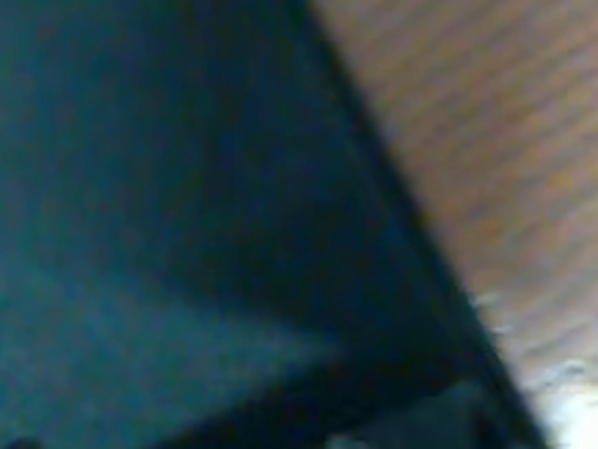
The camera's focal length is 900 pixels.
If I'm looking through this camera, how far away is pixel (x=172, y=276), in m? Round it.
around 0.14 meters
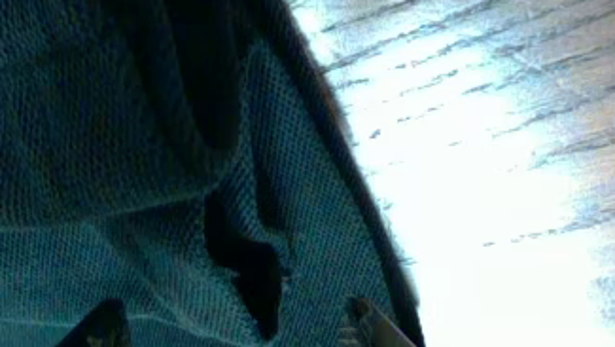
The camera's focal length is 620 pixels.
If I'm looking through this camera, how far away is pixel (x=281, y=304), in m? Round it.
around 0.12 meters
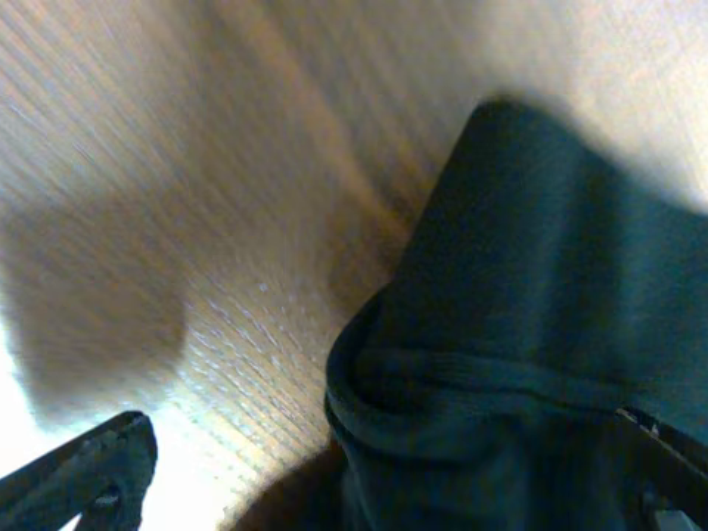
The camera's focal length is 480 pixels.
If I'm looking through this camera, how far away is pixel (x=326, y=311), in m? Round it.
around 0.13 meters
